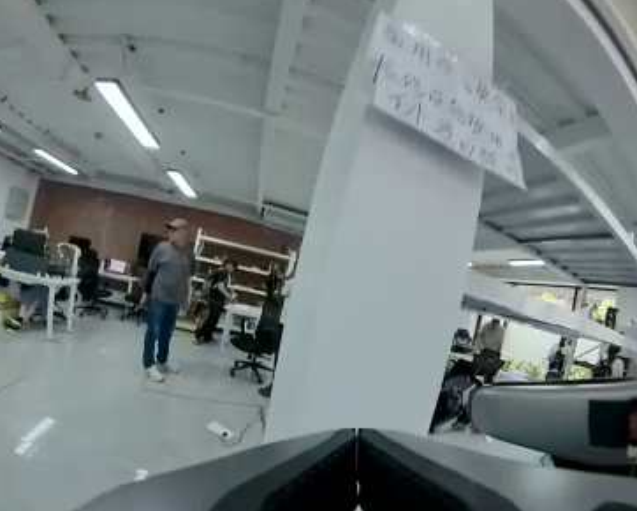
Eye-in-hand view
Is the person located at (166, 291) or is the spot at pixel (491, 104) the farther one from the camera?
person located at (166, 291)
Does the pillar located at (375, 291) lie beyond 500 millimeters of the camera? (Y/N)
N
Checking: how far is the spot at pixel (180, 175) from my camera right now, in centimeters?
375.7
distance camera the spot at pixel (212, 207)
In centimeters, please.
486.8
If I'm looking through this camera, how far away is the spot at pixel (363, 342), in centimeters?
29.9
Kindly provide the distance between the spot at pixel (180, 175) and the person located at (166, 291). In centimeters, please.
190.5
